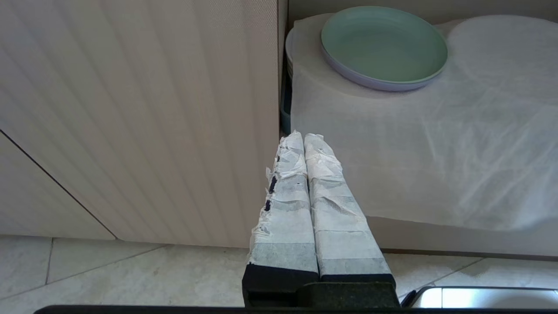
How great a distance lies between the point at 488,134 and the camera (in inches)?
15.09

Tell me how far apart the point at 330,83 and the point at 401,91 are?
98 millimetres

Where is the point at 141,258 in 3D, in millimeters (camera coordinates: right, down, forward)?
(-356, 248, 721)

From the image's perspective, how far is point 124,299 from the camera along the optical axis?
669 millimetres

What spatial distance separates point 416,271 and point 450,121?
0.43 meters

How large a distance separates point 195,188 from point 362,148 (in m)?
0.28

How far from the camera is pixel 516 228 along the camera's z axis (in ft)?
1.57

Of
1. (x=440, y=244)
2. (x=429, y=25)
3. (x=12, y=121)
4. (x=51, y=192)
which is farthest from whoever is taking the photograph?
(x=440, y=244)

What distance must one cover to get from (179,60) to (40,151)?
0.31 meters

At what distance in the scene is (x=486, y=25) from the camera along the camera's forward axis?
0.49 metres

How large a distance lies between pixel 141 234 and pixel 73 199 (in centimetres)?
16.0

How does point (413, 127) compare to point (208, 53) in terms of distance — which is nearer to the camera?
point (208, 53)

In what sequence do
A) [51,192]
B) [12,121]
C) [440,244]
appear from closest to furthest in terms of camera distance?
[12,121]
[51,192]
[440,244]

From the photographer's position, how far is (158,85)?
32.2 cm

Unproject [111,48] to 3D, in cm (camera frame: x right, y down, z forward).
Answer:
(-17.4, -11.6, 29.0)

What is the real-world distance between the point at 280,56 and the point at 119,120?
224mm

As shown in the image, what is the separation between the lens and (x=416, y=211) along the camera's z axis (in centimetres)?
48.7

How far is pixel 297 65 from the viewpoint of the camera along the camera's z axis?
0.41 meters

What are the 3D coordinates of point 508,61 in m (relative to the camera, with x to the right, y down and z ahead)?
(0.356, -0.155, 0.441)

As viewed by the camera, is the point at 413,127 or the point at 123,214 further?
the point at 123,214

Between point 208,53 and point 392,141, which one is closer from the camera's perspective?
point 208,53

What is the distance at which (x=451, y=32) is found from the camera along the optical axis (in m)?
0.49

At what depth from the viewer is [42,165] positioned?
0.46m
